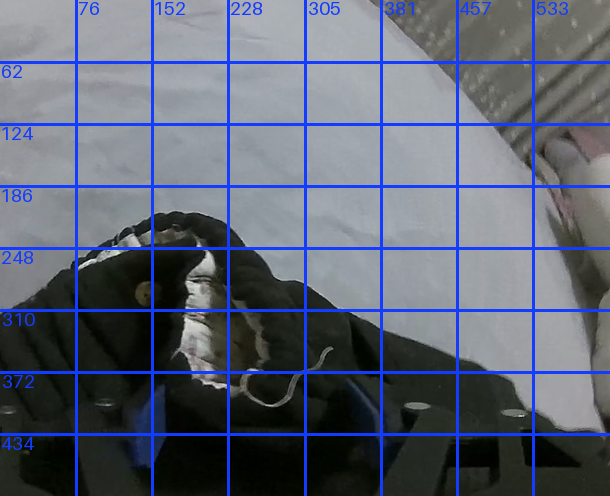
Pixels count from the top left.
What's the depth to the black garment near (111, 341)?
~12.9 centimeters
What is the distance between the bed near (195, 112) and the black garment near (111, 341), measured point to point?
~22.1 centimeters
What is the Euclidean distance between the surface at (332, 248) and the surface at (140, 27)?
~24.9 centimeters
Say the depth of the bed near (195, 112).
~30.9 centimeters
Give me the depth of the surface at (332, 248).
~32.0 centimeters
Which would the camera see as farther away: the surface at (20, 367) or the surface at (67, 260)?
The surface at (67, 260)
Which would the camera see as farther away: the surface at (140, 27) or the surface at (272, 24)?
The surface at (272, 24)
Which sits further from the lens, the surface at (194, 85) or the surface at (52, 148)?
The surface at (194, 85)
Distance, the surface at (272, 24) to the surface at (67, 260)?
~46.8 centimeters
